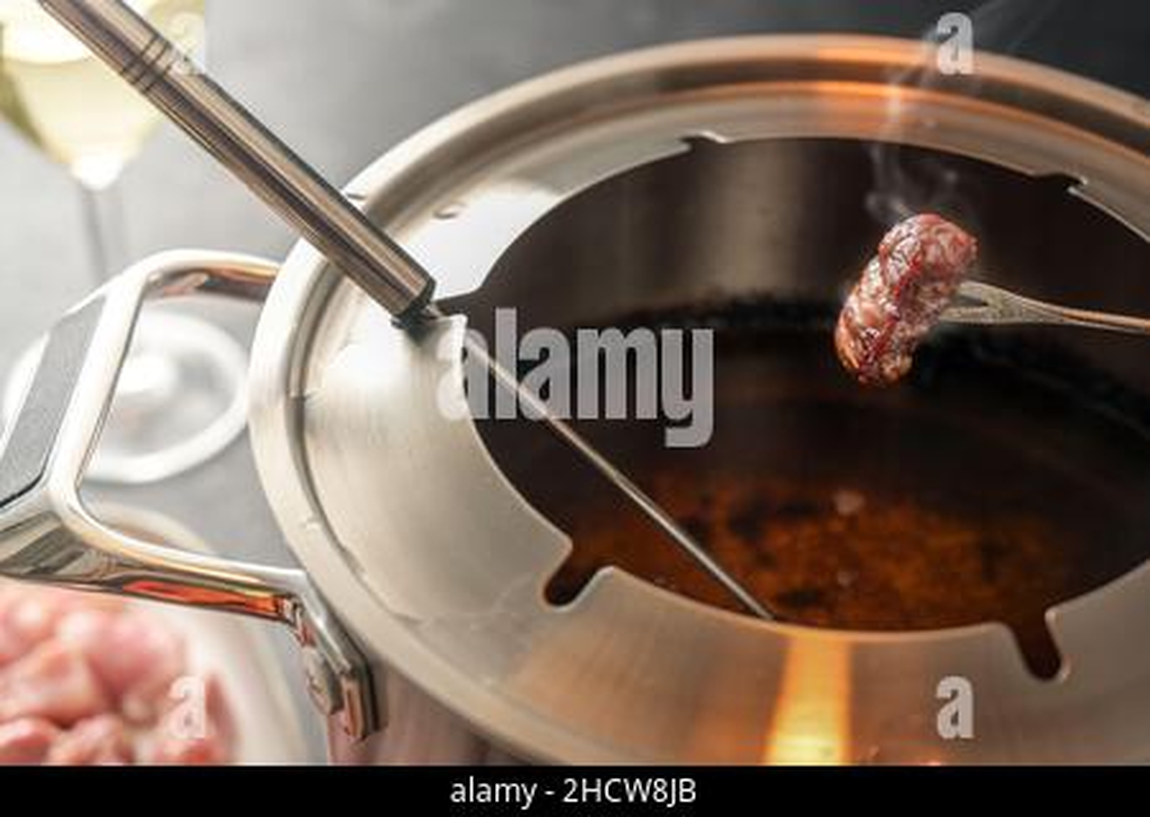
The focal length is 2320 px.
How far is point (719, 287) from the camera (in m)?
0.659
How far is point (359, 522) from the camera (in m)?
0.553
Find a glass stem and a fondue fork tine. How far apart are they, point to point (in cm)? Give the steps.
Glass stem: at (103, 231), depth ≈ 77.8 cm
Fondue fork tine: at (622, 483), depth ≈ 57.5 cm
Gap in the image plane ≈ 18.7 cm
Depth gap = 77.8 − 57.5 = 20.3 cm
Total distance = √(gap in the image plane² + depth gap²) = √(18.7² + 20.3²) = 27.6 cm
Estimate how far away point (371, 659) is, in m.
0.524
